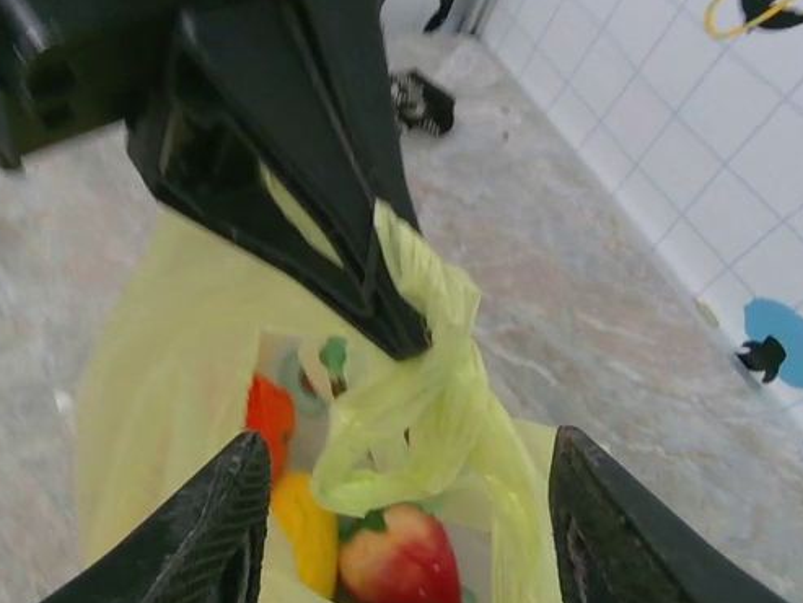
The three-part move needed to put the fingertips on the red fruit seen at column 399, row 571 is 0 cm left, 23 cm down and 15 cm forward.
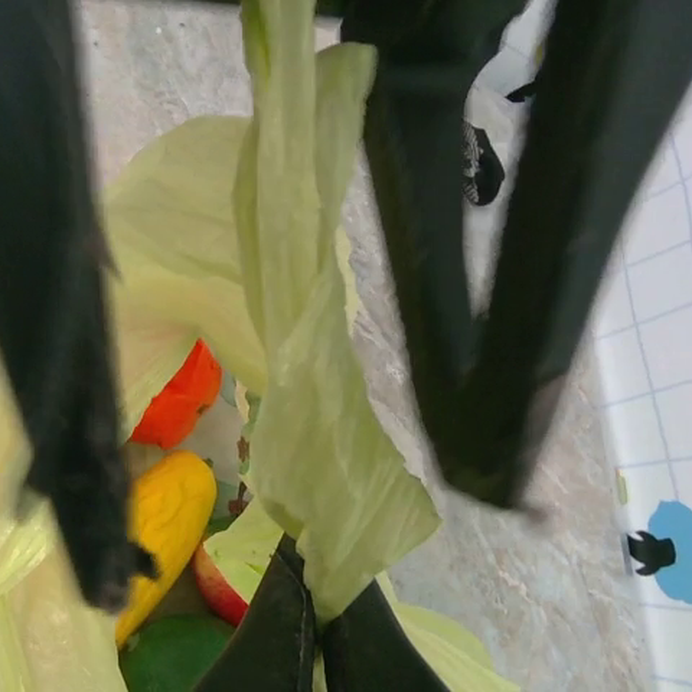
The three-part move needed to put the fingertips on the red fruit seen at column 221, row 597 is 5 cm left, 18 cm down and 14 cm forward.
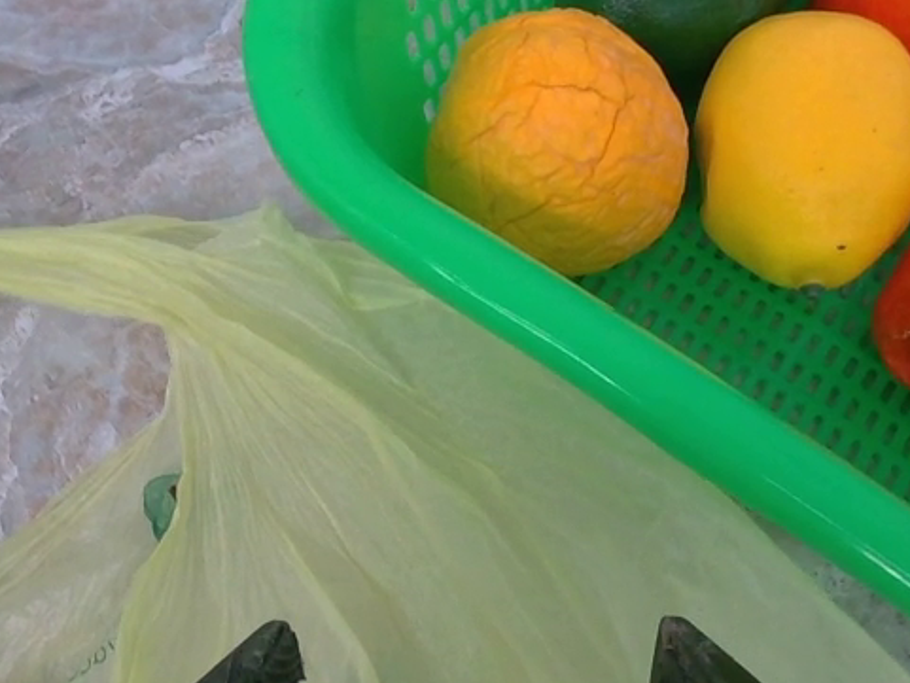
The three-part move needed to put the fingertips on the orange seen at column 557, row 148 is 2 cm right, 5 cm up and 12 cm forward.
